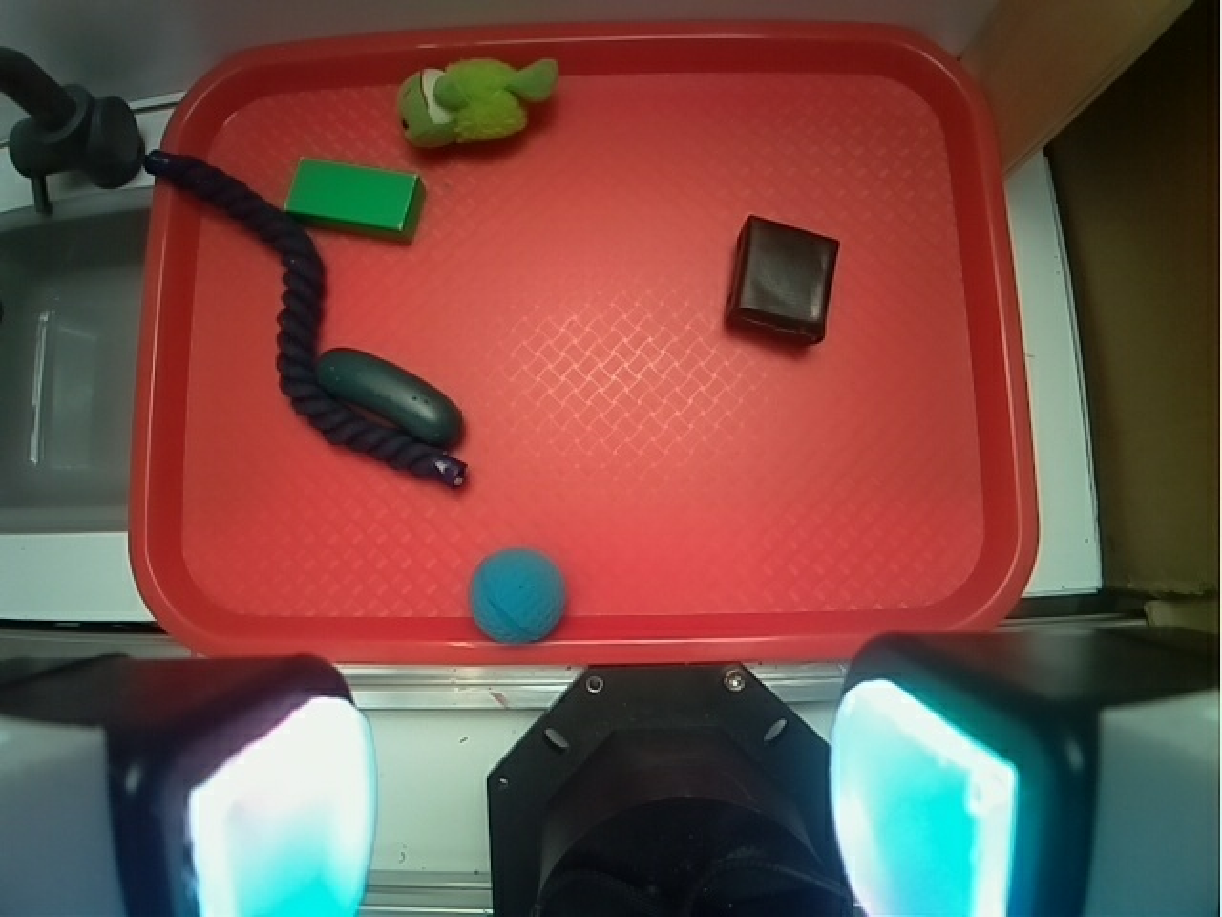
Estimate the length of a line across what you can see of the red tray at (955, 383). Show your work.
True size ≈ 41.4 cm
Edge pixels: (140, 348), (1020, 340)
Apparent size = √((1020 - 140)² + (348 - 340)²) = 880 px
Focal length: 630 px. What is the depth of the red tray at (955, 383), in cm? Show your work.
Distance from the camera = focal length × true size / apparent size = 630 × 41.4 / 880 = 29.6 cm
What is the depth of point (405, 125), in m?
0.301
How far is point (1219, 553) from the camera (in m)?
0.237
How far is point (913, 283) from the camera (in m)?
0.295
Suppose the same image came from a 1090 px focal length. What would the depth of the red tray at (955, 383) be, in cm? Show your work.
Distance from the camera = focal length × true size / apparent size = 1090 × 41.4 / 880 = 51.3 cm
